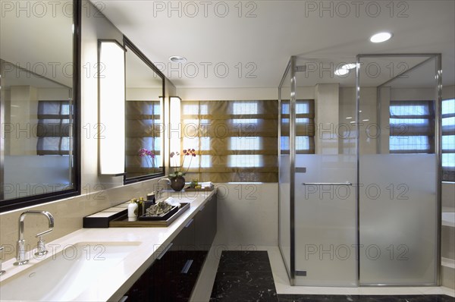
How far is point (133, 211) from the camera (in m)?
1.645
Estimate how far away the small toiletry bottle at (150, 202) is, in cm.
191.7
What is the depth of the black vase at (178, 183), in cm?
293.0
